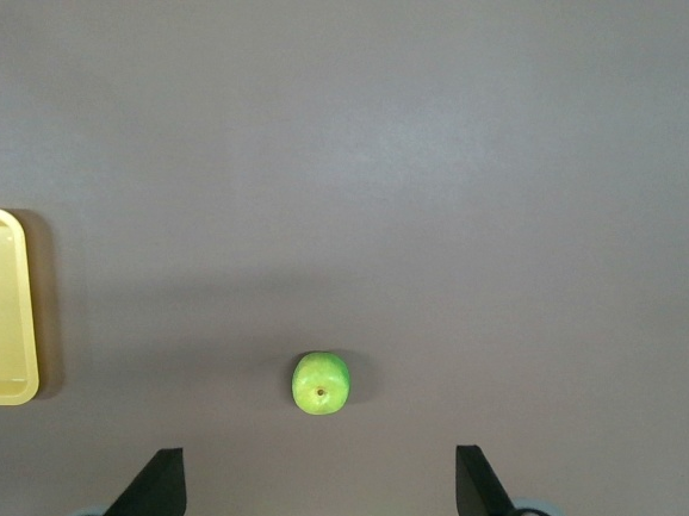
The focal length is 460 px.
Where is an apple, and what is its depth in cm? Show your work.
Pixel: (320, 384)
Opposite edges: (321, 352), (321, 415)
Apparent span = 415 - 352 = 63 px
Actual span ≈ 8.2 cm
Distance = focal length · actual span / apparent span = 460 · 8.2 / 63 = 59.9 cm
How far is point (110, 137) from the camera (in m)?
0.587
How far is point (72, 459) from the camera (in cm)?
66.9
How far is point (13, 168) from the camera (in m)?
0.589
